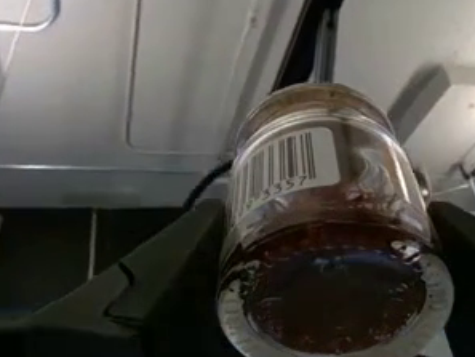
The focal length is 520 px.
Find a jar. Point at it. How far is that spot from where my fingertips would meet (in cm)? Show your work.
Where the fingertips would meet: at (324, 223), depth ≈ 11.0 cm
Jar: at (333, 277), depth ≈ 8.5 cm
Forward = object depth - fingertip depth = 8.5 - 11.0 = -2.5 cm
Right of the fingertips ≈ -0.1 cm
Down from the fingertips ≈ 0.5 cm
Straight-line distance = sqrt(forward^2 + right^2 + down^2) = sqrt((-2.5)^2 + (-0.1)^2 + 0.5^2) = 2.6 cm
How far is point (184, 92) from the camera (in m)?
2.691
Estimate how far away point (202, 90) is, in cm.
270.5
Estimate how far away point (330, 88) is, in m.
0.120
